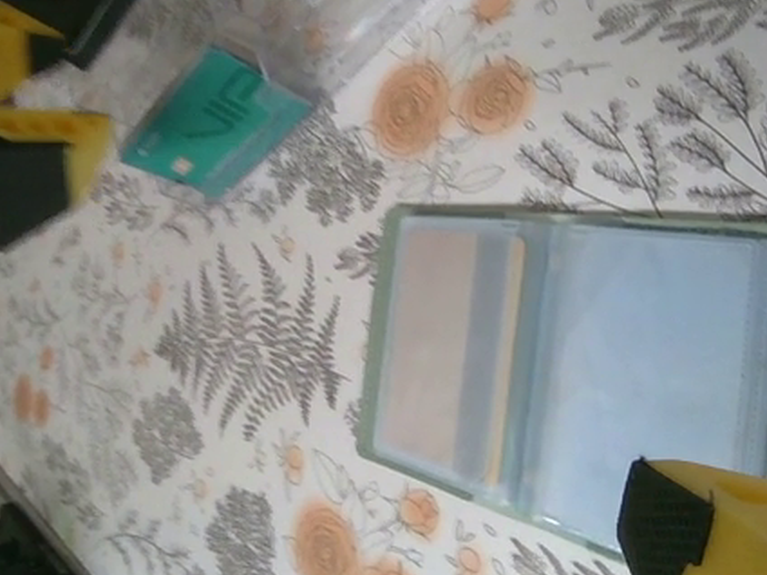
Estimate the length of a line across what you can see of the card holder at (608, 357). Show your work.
Actual span ≈ 10.4 cm
Edge pixels: (590, 547), (611, 215)
Span in the image = √((611 - 590)² + (547 - 215)²) = 333 px
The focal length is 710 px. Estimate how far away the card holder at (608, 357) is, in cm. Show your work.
Distance = focal length × actual span / span in the image = 710 × 10.4 / 333 = 22.2 cm
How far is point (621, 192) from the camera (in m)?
0.227
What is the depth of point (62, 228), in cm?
55.7
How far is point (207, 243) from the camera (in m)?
0.402
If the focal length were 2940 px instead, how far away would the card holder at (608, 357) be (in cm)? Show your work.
Distance = focal length × actual span / span in the image = 2940 × 10.4 / 333 = 91.8 cm
